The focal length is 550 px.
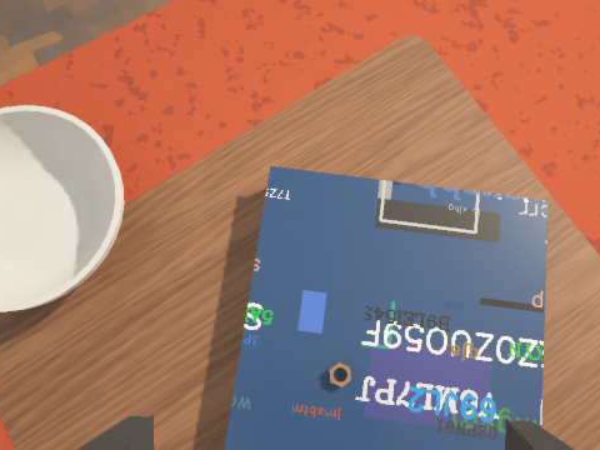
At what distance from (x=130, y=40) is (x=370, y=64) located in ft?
0.468

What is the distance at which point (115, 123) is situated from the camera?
317 mm

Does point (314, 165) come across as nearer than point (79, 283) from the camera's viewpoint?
No

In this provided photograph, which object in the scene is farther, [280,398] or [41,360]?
[41,360]

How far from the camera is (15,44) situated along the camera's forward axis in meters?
1.123

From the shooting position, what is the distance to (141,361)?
28.4 centimetres

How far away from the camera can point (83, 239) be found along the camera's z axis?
0.297 m

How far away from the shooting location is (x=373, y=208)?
0.278 metres

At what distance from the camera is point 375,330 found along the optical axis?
26.3cm

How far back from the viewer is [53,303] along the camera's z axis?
0.293 metres

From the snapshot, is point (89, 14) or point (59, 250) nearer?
point (59, 250)

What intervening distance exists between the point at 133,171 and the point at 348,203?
0.122m

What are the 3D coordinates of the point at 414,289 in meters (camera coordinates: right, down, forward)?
(0.056, 0.032, 0.267)

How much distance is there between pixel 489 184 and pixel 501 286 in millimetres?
64

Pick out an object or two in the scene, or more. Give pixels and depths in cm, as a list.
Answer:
- book (390, 316): 26.4 cm
- nut (348, 374): 25.3 cm
- bowl (18, 209): 30.2 cm

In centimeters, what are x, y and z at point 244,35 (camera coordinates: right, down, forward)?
(-3.3, -11.3, 32.9)

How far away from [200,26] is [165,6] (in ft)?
0.084

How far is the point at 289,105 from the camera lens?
12.46 inches
